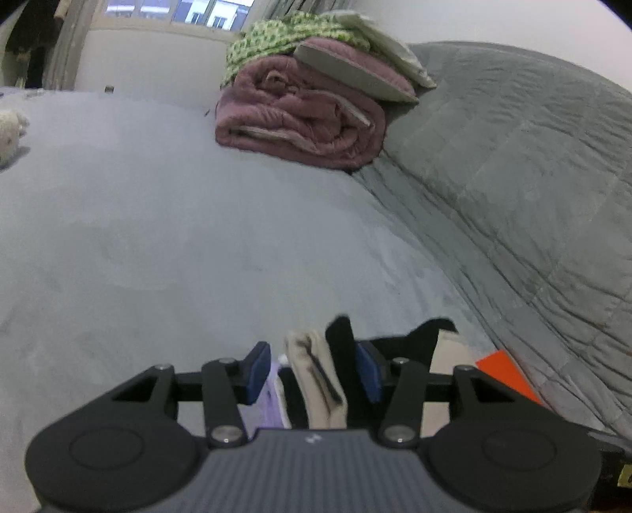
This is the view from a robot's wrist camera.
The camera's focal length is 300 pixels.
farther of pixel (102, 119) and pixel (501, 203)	pixel (102, 119)
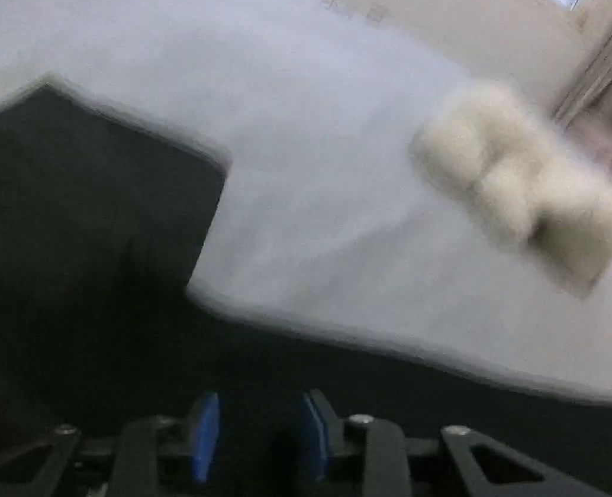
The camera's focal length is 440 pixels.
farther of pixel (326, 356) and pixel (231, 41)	pixel (231, 41)
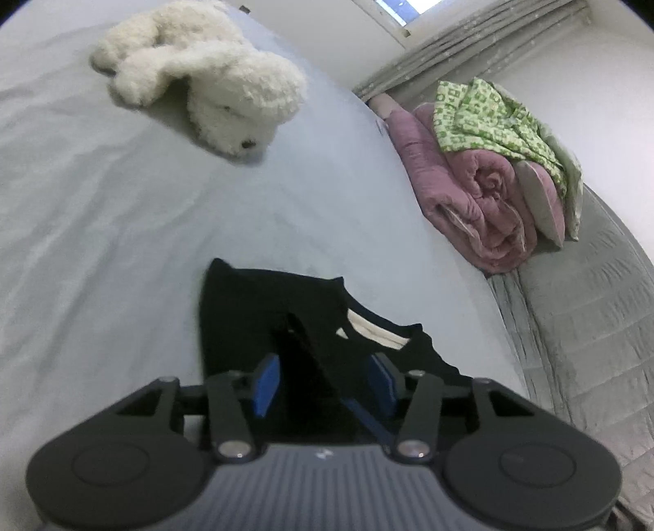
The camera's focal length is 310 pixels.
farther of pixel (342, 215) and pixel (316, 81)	pixel (316, 81)
